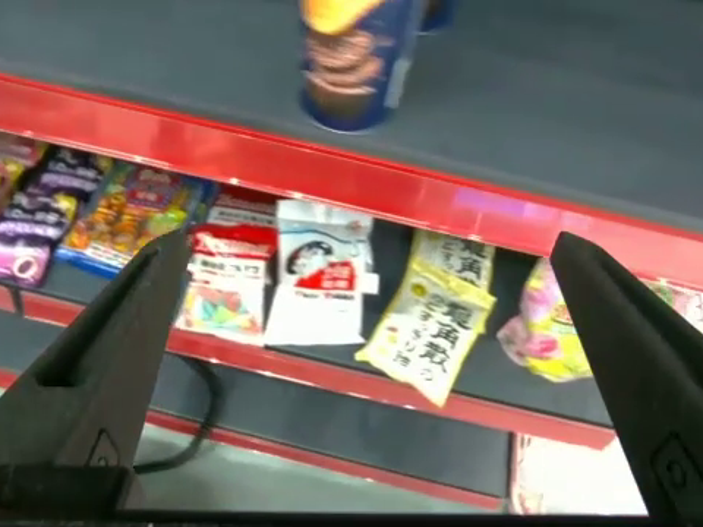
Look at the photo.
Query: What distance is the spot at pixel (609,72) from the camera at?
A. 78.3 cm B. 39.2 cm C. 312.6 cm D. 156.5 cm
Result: B
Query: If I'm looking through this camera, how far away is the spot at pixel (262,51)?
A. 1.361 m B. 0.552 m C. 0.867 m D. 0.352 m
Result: D
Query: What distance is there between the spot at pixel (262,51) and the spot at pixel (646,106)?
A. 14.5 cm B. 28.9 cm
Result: B
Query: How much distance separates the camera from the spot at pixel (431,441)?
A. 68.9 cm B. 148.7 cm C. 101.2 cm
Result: C
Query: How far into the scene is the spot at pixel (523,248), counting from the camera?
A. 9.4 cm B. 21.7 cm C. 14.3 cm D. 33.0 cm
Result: D
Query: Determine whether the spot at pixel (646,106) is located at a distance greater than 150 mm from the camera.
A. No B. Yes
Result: B
